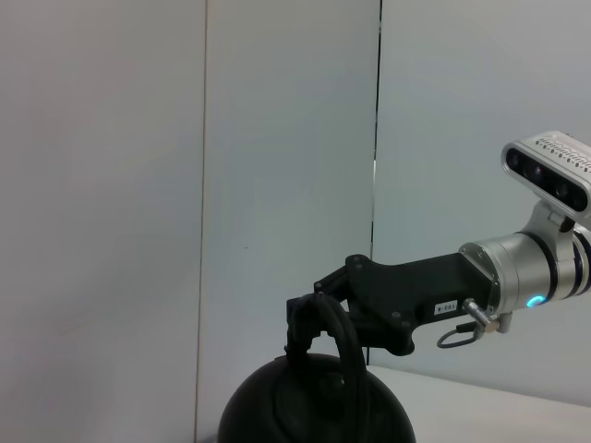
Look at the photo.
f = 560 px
### Okay, how far behind the spot at pixel [17, 359] does the spot at pixel [452, 186] sit? Reply in plain English.
The front-to-back separation from the spot at pixel [17, 359] back to the spot at pixel [452, 186] is 43.6cm.

### What's the distance from my viewpoint to the spot at pixel [192, 139]? Reply in plain English.
In camera coordinates, the spot at pixel [192, 139] has a depth of 58.8cm.

### Quick one: depth of the spot at pixel [90, 134]? Reply in plain English.
From the look of it, the spot at pixel [90, 134] is 48.5cm from the camera.

### From the camera's viewpoint, is the spot at pixel [80, 59] closer in than the pale panelled wall @ [276, 138]?
Yes.

### From where this photo was taken, how far away is the spot at pixel [217, 408]? Reply in plain English.
From the lens, the spot at pixel [217, 408] is about 64.0cm away.

### Compute the depth of the spot at pixel [173, 339] in camera coordinates. Reply in plain English.
The spot at pixel [173, 339] sits 57.8cm from the camera.

### Estimate, in the real 3D scene, the distance from the pale panelled wall @ [276, 138] to the spot at pixel [217, 408]. Reply in plain English.
The Euclidean distance from the pale panelled wall @ [276, 138] to the spot at pixel [217, 408] measures 33.2cm.

